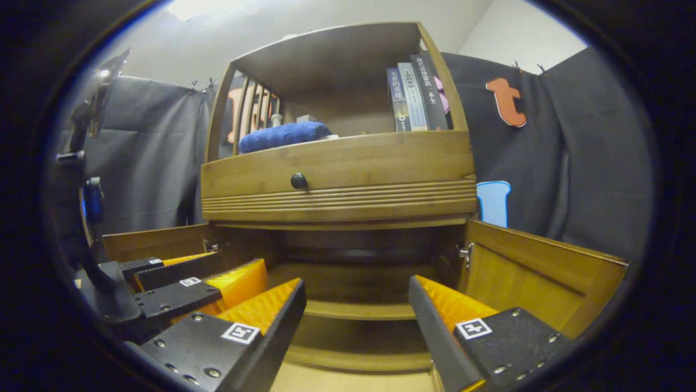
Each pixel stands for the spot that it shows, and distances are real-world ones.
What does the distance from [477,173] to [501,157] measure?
0.495 ft

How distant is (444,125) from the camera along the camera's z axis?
1.235ft

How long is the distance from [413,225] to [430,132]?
0.17m

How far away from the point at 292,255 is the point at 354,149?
61.6 centimetres

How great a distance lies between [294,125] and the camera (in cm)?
37.3

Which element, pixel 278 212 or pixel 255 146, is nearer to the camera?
pixel 278 212

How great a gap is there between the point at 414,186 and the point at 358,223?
107 mm

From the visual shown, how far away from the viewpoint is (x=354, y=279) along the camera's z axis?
54.6 cm

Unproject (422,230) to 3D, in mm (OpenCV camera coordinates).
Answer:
(261, 137, 670)

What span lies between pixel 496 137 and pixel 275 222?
2.807 feet

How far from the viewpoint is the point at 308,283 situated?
0.53 m

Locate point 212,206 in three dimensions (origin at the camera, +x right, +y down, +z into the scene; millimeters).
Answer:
(-289, 24, 360)

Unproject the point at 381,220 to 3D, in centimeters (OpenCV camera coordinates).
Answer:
(5.1, 4.2, 30.5)

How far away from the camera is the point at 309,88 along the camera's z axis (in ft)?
2.34

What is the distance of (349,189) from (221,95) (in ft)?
1.59

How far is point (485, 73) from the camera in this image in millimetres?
625

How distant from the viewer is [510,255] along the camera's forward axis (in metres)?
0.18

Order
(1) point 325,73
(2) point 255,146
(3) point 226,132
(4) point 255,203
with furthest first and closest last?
(3) point 226,132
(1) point 325,73
(2) point 255,146
(4) point 255,203

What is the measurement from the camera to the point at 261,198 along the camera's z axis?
1.103ft

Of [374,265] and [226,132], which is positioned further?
[226,132]

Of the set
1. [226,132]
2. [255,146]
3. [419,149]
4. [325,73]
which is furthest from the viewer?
[226,132]

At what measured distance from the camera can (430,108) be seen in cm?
39.4

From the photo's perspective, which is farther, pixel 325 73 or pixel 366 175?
pixel 325 73
